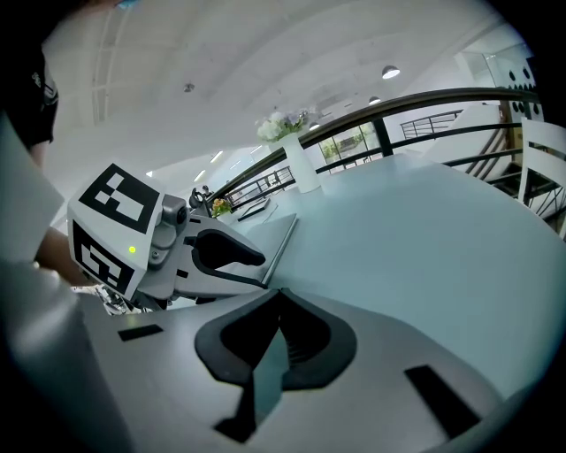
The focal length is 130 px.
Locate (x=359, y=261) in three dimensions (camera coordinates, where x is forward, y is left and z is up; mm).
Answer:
(140, -88, -44)

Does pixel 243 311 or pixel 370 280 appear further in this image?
pixel 370 280

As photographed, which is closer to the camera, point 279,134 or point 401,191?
point 401,191

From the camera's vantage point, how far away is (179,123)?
2024 mm

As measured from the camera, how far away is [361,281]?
0.385 feet

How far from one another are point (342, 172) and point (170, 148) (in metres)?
3.21

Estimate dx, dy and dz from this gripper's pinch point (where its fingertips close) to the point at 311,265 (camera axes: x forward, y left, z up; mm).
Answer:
(65, -45, -4)

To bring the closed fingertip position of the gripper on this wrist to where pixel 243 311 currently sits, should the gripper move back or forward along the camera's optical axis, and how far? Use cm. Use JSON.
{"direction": "back", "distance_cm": 4.1}

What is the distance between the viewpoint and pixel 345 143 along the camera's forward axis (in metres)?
5.00

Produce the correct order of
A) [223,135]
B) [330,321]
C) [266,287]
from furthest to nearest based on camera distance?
[223,135]
[266,287]
[330,321]

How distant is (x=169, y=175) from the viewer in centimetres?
360.7

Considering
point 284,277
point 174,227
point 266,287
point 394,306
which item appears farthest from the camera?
point 284,277

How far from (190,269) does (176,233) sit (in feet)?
0.13

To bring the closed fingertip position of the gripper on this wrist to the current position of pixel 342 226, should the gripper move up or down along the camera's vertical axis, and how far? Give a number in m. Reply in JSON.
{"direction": "up", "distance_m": 0.048}

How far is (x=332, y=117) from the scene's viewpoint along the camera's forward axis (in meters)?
4.66

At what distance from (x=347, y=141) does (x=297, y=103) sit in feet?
8.41

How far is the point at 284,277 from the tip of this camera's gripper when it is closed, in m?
0.07

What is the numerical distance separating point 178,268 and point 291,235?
203mm

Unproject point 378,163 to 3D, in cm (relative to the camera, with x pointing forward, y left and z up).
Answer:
(47.5, -40.6, 25.8)

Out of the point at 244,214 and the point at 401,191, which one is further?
the point at 244,214

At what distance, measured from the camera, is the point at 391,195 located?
22.0cm

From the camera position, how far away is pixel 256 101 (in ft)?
10.78

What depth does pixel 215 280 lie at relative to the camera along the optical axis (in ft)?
0.38

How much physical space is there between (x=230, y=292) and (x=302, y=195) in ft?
1.52

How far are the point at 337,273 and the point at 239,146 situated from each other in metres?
4.28

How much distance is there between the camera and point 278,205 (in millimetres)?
558

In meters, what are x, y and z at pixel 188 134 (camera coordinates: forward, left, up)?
(2.265, 2.100, 1.982)
